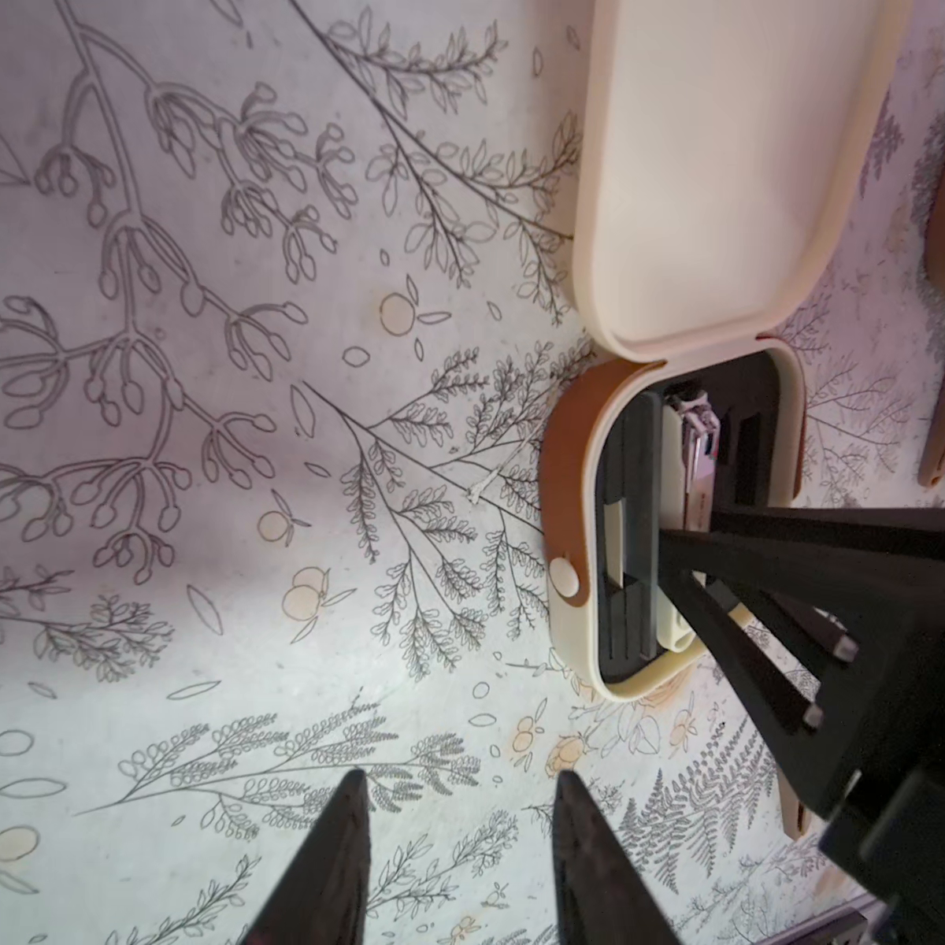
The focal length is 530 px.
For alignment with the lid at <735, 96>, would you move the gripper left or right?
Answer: Right
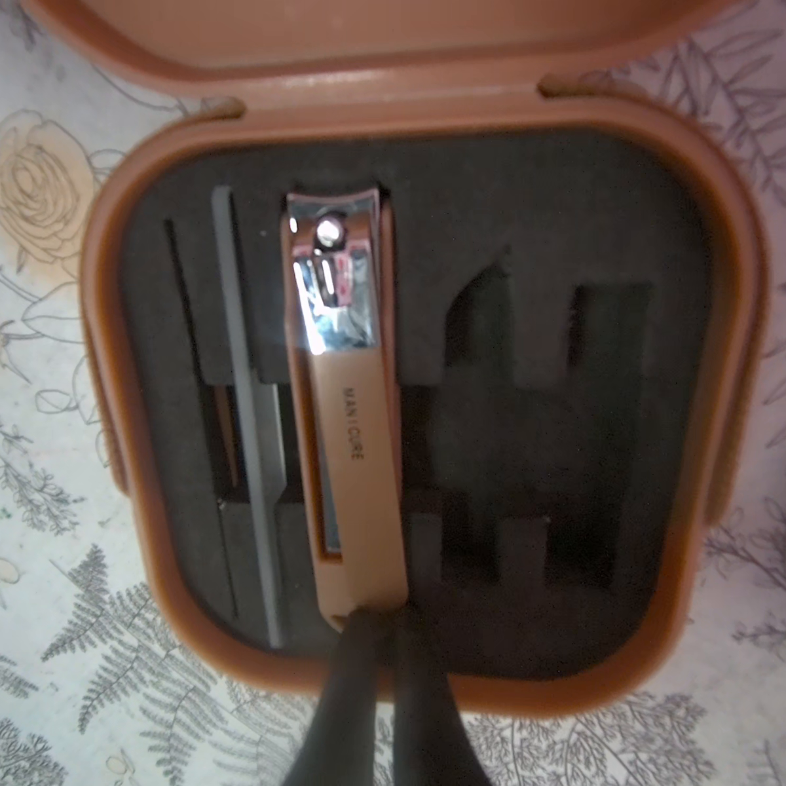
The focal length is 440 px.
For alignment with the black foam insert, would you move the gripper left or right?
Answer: Right
